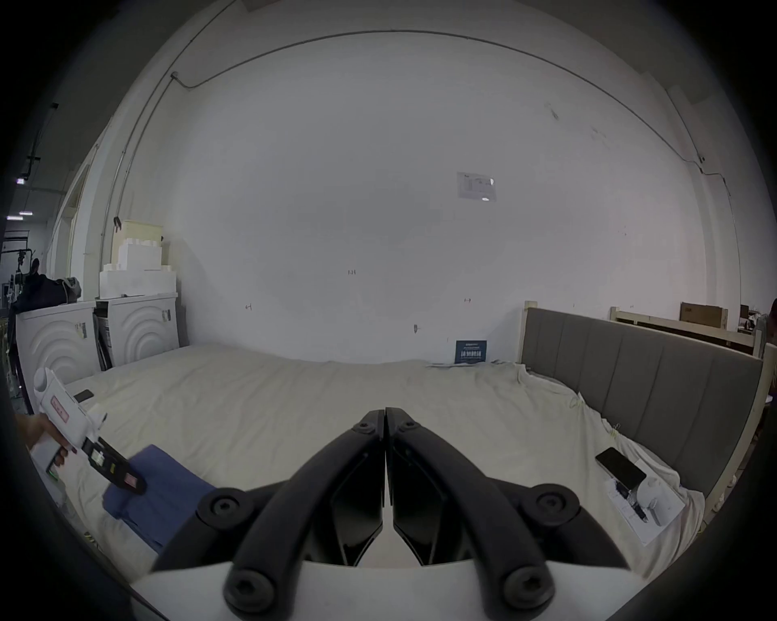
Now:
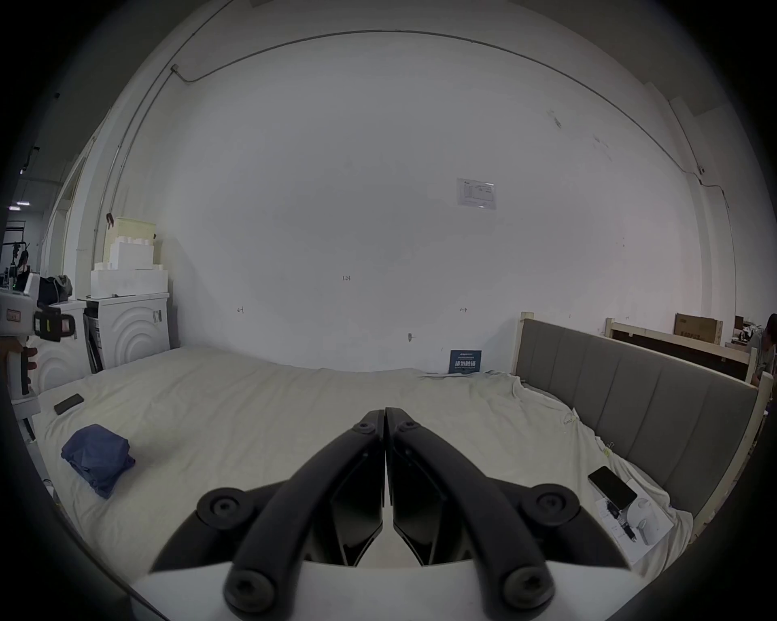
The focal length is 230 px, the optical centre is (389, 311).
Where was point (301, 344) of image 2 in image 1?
[309, 338]
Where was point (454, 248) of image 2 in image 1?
[456, 240]
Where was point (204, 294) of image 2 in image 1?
[213, 293]
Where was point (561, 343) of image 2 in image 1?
[564, 329]
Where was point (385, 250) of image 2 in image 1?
[389, 244]
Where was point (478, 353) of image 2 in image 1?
[484, 343]
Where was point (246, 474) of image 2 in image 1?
[254, 458]
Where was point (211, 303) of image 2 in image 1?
[219, 301]
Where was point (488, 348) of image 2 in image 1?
[493, 337]
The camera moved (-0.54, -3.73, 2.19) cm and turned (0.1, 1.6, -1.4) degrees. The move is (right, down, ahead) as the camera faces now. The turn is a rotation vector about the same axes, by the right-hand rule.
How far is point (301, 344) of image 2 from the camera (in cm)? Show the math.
Same point in image 1: (309, 338)
Lens distortion: small
With the camera's turn undone = (309, 338) rotated by (-0.1, -1.6, 1.4) degrees = (301, 337)
Shift in y = 337 - 344 = -7 px, too small to triangulate
Depth by eye ≈ 117.8 cm
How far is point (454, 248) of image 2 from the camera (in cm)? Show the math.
Same point in image 1: (456, 240)
Lens distortion: small
With the camera's turn undone = (456, 240) rotated by (-0.1, -1.6, 1.4) degrees = (451, 243)
Shift in y = 243 - 248 = -5 px, too small to triangulate
Depth by eye ≈ 112.7 cm
